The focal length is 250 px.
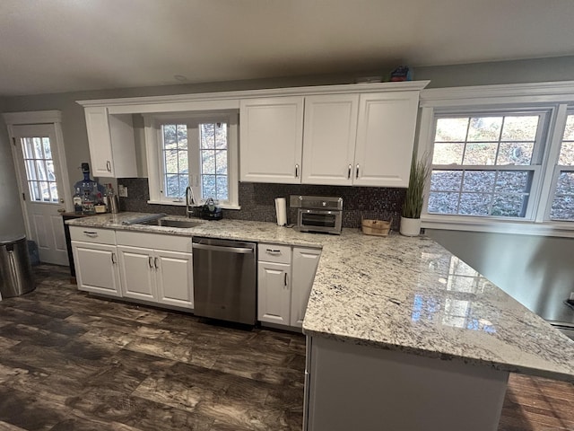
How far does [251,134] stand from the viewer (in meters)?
2.38

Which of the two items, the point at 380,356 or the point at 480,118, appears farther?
the point at 480,118

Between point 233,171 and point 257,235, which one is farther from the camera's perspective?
point 233,171

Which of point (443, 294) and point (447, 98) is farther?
point (447, 98)

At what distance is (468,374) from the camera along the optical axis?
84 centimetres

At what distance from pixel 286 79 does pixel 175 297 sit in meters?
2.49

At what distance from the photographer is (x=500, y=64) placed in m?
2.07

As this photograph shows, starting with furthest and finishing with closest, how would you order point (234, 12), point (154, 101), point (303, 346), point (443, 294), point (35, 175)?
point (35, 175) > point (154, 101) > point (303, 346) > point (234, 12) > point (443, 294)

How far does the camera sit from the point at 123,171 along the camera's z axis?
2943 millimetres

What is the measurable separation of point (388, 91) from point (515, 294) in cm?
222

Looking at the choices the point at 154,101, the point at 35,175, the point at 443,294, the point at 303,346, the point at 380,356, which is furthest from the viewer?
the point at 35,175

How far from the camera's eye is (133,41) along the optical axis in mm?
1898

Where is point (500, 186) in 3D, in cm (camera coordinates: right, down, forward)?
(199, -27, 229)

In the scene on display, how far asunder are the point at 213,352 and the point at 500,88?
10.7ft

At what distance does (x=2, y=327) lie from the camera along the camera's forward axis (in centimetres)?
232

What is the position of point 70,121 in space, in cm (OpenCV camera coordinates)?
(-291, -126, 330)

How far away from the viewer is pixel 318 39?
5.87ft

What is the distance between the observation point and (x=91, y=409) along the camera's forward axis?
1.54 meters

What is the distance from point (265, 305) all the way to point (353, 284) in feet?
4.00

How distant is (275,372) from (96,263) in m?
2.28

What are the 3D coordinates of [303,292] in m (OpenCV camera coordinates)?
(0.15, 0.67, 2.16)

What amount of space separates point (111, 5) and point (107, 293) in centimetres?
265

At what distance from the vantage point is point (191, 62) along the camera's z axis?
7.32 feet
